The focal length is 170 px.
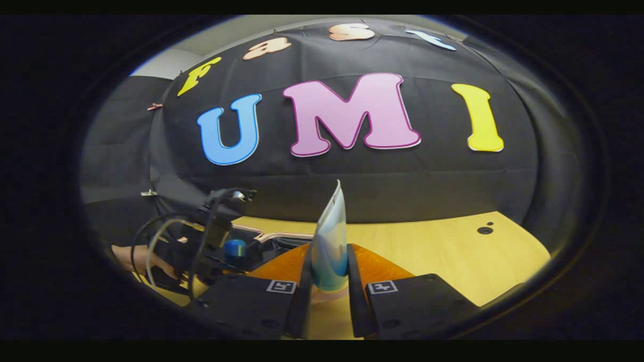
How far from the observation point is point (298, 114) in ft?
1.58

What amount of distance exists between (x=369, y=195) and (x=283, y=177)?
0.925 feet

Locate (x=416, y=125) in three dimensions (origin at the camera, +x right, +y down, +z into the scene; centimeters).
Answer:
(26.2, -17.8, 39.5)

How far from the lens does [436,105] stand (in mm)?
363

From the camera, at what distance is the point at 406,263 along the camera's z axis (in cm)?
30.9

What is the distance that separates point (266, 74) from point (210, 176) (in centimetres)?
51.6

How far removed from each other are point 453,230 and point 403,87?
1.681 ft

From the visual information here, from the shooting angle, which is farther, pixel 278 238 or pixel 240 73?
pixel 240 73

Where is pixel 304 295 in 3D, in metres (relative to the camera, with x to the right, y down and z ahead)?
(-0.009, 0.064, 0.065)

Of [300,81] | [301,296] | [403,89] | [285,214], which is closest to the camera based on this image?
[301,296]

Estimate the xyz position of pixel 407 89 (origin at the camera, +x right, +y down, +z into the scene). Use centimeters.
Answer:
(24.7, -30.6, 38.1)

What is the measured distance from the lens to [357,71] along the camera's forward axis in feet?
1.37

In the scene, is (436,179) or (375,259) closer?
(375,259)

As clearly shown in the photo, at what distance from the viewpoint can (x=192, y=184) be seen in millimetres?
657

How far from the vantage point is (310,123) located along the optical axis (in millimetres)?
476

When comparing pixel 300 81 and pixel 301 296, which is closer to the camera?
pixel 301 296

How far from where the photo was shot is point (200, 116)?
55.3 centimetres

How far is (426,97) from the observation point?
1.210ft

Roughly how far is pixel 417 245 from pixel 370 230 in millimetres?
169

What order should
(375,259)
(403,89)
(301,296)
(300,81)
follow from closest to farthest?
(301,296) < (375,259) < (403,89) < (300,81)

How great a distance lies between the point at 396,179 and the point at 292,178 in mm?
320

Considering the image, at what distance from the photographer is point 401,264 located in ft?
1.01

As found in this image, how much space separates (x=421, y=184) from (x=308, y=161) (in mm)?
349
